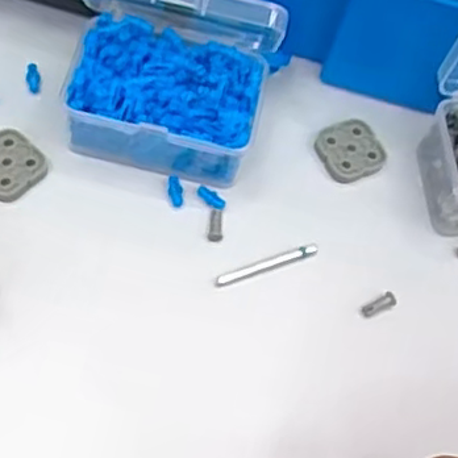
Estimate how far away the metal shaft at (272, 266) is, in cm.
29.7
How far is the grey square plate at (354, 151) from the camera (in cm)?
31.9
